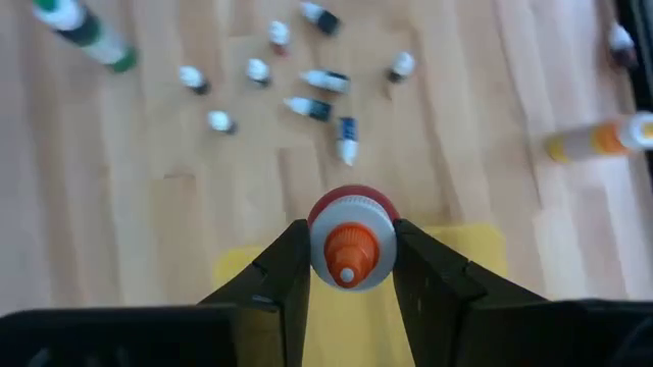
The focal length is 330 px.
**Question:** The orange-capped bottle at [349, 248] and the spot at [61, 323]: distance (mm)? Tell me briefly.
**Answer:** It comes to 66 mm.

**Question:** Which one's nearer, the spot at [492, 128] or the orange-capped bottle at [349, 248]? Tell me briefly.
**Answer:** The orange-capped bottle at [349, 248] is the nearer one.

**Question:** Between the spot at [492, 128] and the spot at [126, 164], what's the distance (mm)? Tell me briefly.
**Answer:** roughly 395 mm

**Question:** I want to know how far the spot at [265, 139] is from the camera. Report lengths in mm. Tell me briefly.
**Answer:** I'd say 354 mm.

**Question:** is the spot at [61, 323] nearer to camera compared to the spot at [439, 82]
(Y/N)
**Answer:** Y

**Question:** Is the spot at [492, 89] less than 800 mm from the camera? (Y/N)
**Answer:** Y

